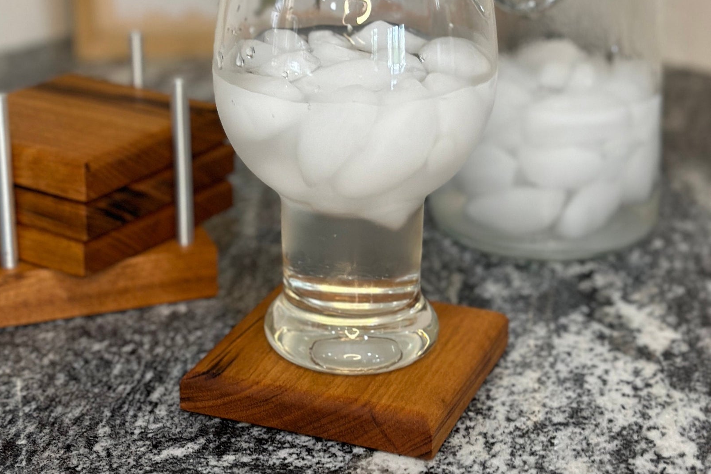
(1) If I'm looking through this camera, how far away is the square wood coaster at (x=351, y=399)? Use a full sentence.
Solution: Along the camera's viewing axis, the square wood coaster at (x=351, y=399) is 62.1cm out.
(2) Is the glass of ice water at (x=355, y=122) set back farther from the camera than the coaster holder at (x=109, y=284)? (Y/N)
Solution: N
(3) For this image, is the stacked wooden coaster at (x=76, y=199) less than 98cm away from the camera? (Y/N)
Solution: Y
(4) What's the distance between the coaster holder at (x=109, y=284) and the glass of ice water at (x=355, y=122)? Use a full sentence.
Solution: A straight line from the coaster holder at (x=109, y=284) to the glass of ice water at (x=355, y=122) would be 16.1cm long.
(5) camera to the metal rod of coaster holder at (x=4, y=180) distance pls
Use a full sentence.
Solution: The camera sees the metal rod of coaster holder at (x=4, y=180) at a depth of 68.7cm.
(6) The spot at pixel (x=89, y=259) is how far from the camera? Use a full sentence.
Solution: The distance between the camera and the spot at pixel (x=89, y=259) comes out to 68.8cm.
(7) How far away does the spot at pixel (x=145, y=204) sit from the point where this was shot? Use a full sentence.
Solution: By my estimate, the spot at pixel (x=145, y=204) is 70.8cm from the camera.
